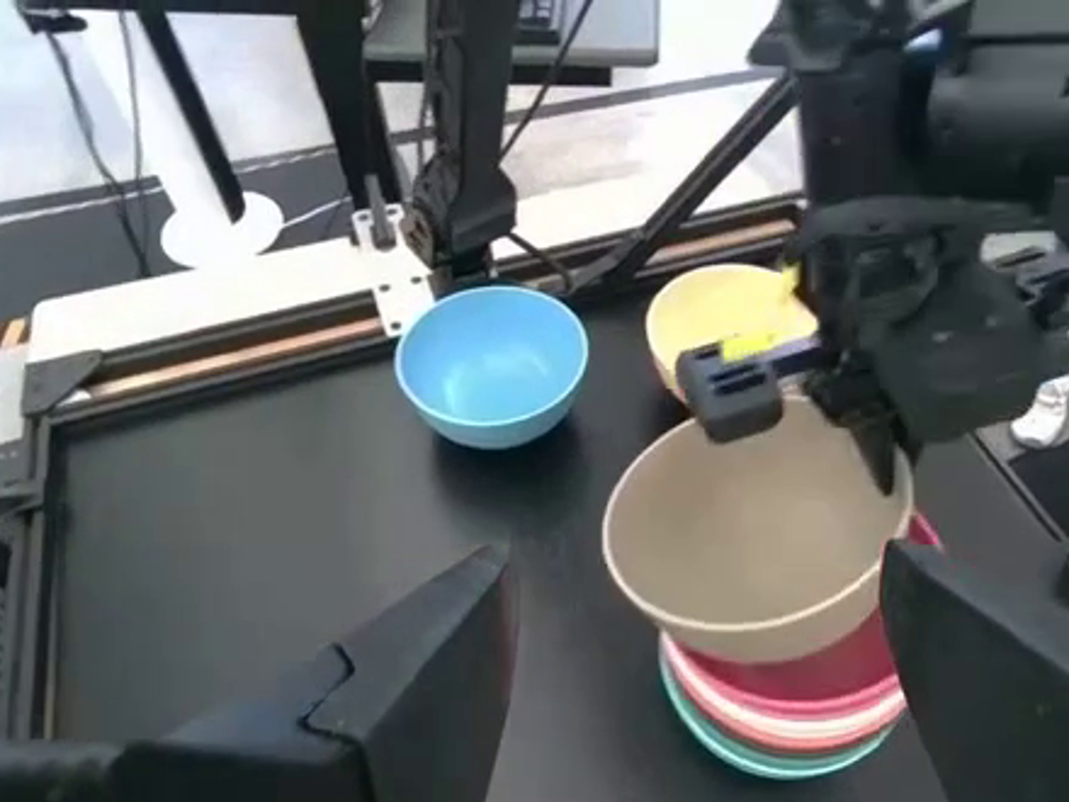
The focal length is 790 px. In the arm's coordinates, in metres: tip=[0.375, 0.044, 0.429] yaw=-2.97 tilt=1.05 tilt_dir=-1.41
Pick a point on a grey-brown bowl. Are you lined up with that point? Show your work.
Grey-brown bowl: pixel (754, 540)
Where the gripper would land if lowered straight down: below the picture
Gap right in the picture ≈ 0.058 m
Gap up in the picture ≈ 0.185 m
Picture right, in the arm's axes = (cos(yaw), sin(yaw)) = (cos(-2.97), sin(-2.97)) = (-0.985, -0.171)
Picture up, in the arm's axes = (-sin(yaw), cos(yaw)) = (0.171, -0.985)
Move = gap right × picture right + gap up × picture up = 0.058 × (-0.985, -0.171) + 0.185 × (0.171, -0.985) = (-0.025, -0.192) m
Target = tip + move = (0.375, 0.044) + (-0.025, -0.192) = (0.350, -0.148) m
Length of the move = √((-0.025)² + (-0.192)²) = 0.194 m
Lined up (within 0.02 m)? 0.194 ≥ 0.02, so no
